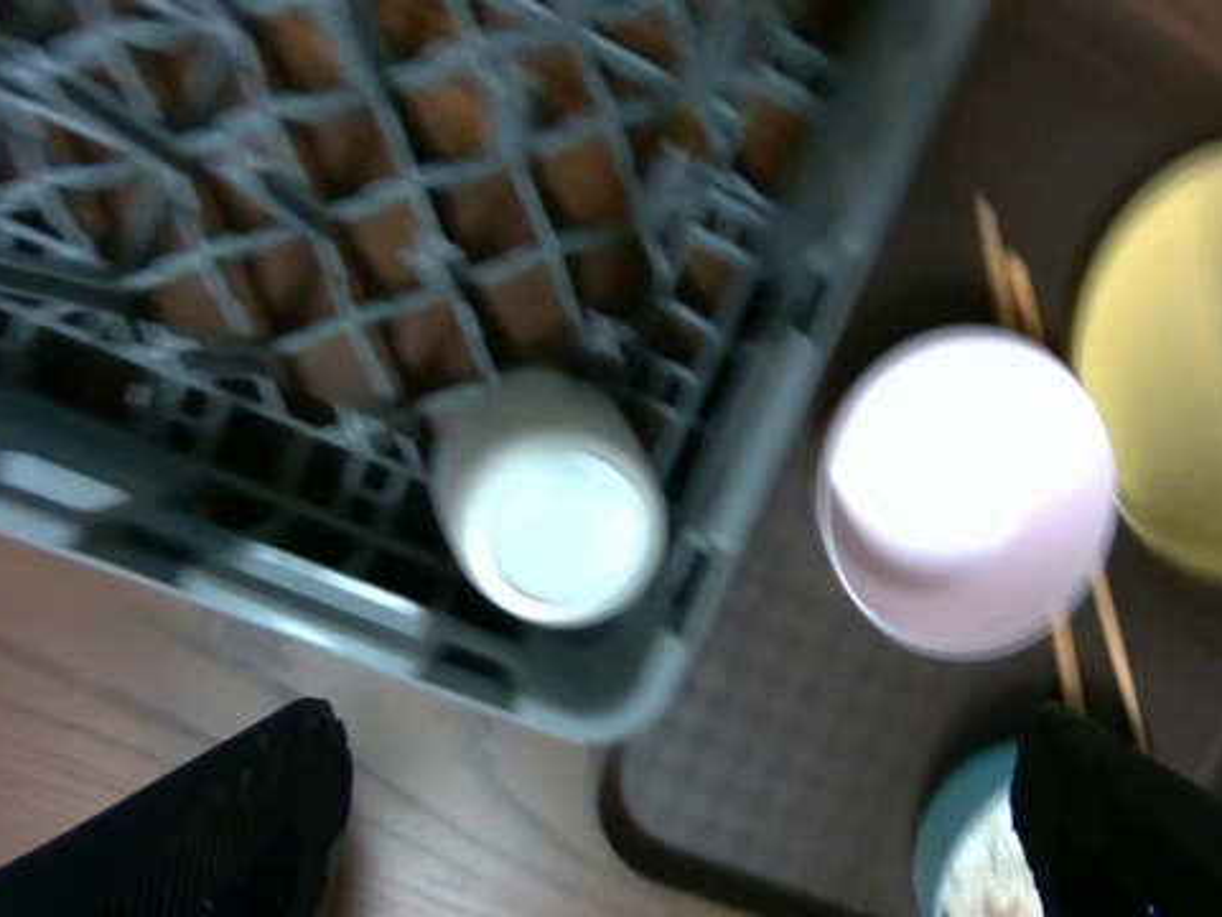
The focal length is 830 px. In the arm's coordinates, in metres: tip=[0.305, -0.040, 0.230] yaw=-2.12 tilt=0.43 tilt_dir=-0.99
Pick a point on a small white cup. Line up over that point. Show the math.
Small white cup: at (548, 500)
Going straight down, the gripper lands at: (569, 549)
Gap right in the picture ≈ -0.006 m
Gap up in the picture ≈ 0.013 m
Picture right, in the arm's axes = (cos(yaw), sin(yaw)) = (cos(-2.12), sin(-2.12)) = (-0.522, -0.853)
Picture up, in the arm's axes = (-sin(yaw), cos(yaw)) = (0.853, -0.522)
Move = gap right × picture right + gap up × picture up = -0.006 × (-0.522, -0.853) + 0.013 × (0.853, -0.522) = (0.014, -0.002) m
Goal = tip + move = (0.305, -0.040) + (0.014, -0.002) = (0.319, -0.042) m
Length of the move = √(0.014² + (-0.002)²) = 0.014 m
Lined up before the move (within 0.02 m)? 0.014 < 0.02, so yes
